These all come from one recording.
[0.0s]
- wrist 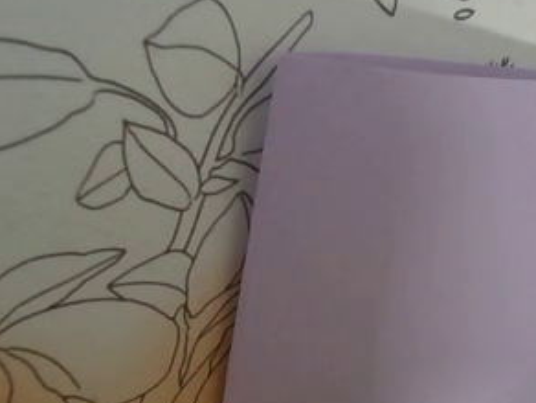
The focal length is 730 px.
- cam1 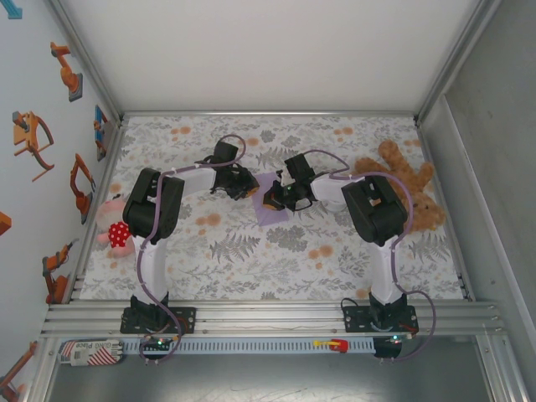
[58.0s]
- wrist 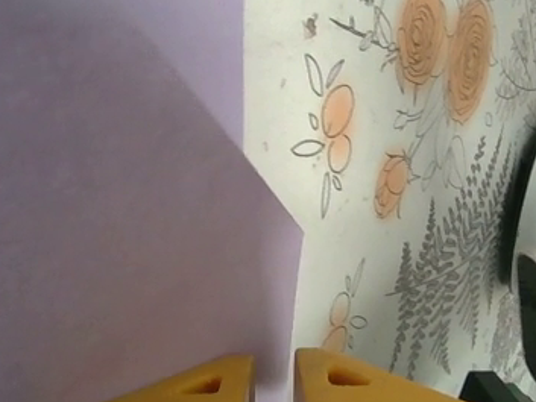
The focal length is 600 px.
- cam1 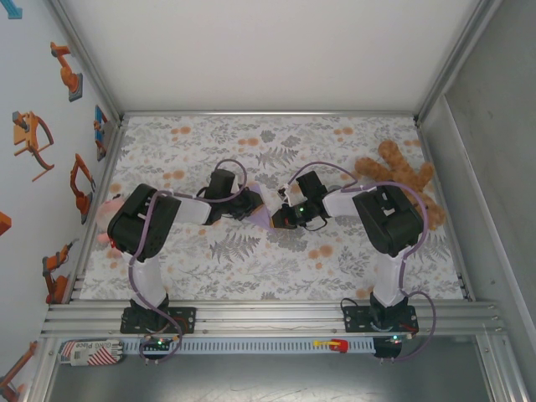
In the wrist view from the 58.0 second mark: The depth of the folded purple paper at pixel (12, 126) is 0.065 m.
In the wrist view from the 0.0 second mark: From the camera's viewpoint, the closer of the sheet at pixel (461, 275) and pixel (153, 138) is pixel (153, 138).
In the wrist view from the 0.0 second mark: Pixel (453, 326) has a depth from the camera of 0.093 m.
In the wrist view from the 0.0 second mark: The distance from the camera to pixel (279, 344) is 0.077 m.
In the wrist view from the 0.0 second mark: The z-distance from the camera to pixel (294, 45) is 0.067 m.
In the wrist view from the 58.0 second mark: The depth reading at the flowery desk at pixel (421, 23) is 0.150 m.
